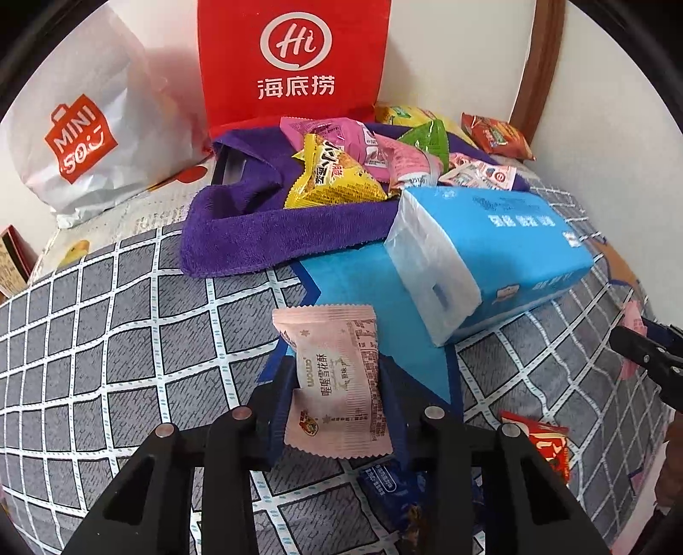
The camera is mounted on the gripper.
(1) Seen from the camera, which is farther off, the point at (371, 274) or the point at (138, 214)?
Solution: the point at (138, 214)
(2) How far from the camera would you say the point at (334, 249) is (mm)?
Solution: 175 mm
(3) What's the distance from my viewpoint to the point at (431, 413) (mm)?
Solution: 72 mm
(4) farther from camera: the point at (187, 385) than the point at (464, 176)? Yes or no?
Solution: no
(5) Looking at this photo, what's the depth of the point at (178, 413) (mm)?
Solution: 110 mm
